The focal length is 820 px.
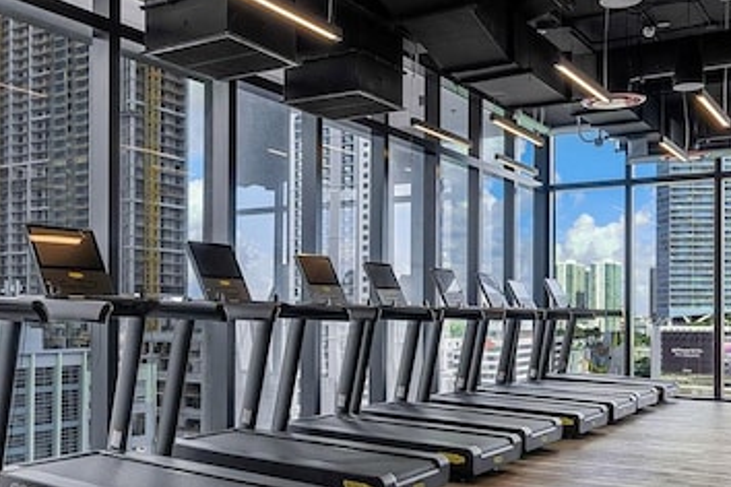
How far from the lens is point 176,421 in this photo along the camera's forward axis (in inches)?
201

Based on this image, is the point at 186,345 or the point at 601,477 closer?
the point at 186,345

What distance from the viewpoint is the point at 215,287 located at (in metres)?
5.46

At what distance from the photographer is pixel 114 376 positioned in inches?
224

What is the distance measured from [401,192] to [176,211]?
3.59 m

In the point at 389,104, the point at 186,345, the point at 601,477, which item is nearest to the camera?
the point at 186,345

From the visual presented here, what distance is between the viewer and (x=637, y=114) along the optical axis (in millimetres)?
10225

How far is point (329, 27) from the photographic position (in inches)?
229

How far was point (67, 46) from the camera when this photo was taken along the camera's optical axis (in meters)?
6.05

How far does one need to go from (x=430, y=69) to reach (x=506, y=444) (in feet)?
13.8

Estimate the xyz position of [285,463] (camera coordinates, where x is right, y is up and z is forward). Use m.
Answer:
(-0.50, -1.39, 5.10)

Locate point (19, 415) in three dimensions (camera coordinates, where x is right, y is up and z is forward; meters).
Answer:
(-2.37, -1.18, 5.55)

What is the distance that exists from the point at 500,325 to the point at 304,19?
705 cm

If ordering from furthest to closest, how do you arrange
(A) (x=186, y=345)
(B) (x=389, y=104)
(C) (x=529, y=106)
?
(C) (x=529, y=106)
(B) (x=389, y=104)
(A) (x=186, y=345)

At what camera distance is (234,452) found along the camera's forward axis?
209 inches

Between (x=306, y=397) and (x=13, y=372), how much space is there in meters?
3.99

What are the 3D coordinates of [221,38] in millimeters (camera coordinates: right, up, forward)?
(-928, 1315, 5468)

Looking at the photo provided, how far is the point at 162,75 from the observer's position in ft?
22.1

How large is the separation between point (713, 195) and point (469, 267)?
13.1 feet

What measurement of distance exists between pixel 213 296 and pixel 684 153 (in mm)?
7418

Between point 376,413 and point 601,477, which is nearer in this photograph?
point 601,477

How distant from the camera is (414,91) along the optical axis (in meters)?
9.69

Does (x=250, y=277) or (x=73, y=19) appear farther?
(x=250, y=277)
